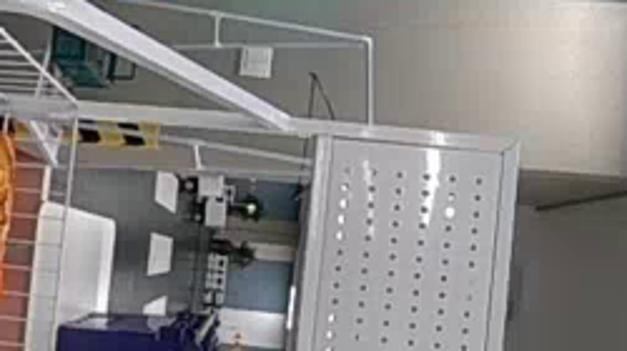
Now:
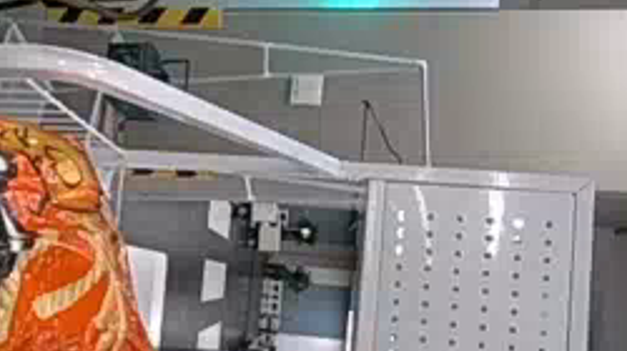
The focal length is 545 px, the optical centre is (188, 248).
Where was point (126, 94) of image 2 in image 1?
[85, 30]
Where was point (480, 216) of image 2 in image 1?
[418, 173]
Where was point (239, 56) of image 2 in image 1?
[190, 25]
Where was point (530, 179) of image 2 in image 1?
[462, 138]
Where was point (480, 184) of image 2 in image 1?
[419, 142]
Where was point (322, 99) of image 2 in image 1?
[271, 71]
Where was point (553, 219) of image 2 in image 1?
[482, 177]
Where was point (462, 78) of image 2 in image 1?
[404, 57]
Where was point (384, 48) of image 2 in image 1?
[332, 24]
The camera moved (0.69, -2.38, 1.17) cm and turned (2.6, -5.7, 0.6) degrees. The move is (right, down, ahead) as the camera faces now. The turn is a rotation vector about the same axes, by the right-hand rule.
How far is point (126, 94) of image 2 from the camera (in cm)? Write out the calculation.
In image 1: (85, 30)
Lens distortion: small
Without the rotation = (85, 30) rotated by (-2.6, 5.7, -0.6) degrees = (139, 62)
Disparity in y = 62 − 94 = -32 px
Pixels from centre = 62 − 248 = -186 px
Depth = (focal length × move down − pixels from centre × move ahead) / disparity = (545 × (-2.38) − (-186) × 1.17) / (-32) = (-1297.1 − (-217.62)) / (-32) = -1079.48 / (-32) = 33.7 cm
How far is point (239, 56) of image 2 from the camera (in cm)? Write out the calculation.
In image 1: (190, 25)
Lens distortion: small
Without the rotation = (190, 25) rotated by (-2.6, 5.7, -0.6) degrees = (242, 52)
Disparity in y = 52 − 56 = -4 px, too small to triangulate
Estimated depth ≈ 218.7 cm
